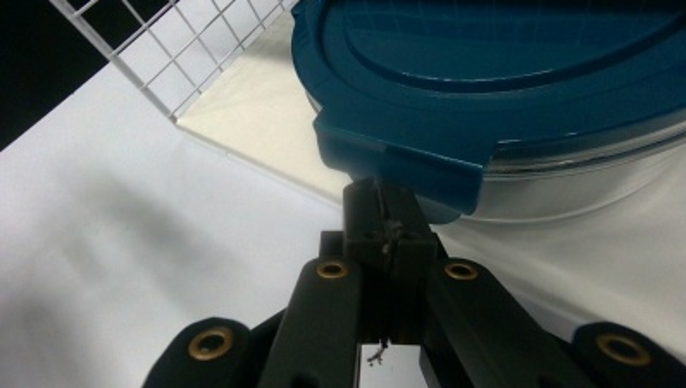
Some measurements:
Q: Estimate how far from the lens the spot at (312, 6) is. (Unit: cm) Just the number.
A: 15.6
Q: Estimate how far from the lens the spot at (316, 218) is. (Unit: cm) Just the number.
A: 19.4
Q: Estimate how far from the lens the spot at (586, 212) is. (Unit: cm) Just the number.
A: 13.7
Q: Estimate how far from the lens the spot at (154, 340) is. (Unit: cm) Just the number.
A: 18.4
